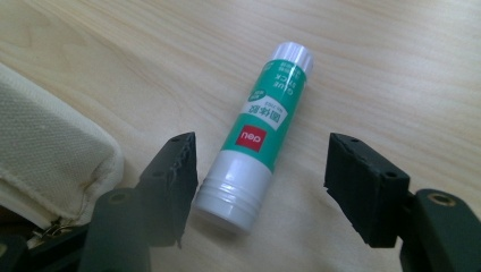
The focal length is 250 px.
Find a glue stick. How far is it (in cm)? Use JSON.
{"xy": [234, 186], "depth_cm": 9.2}
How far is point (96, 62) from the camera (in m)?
0.159
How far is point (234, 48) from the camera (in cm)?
16.5
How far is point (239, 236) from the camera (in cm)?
10.7
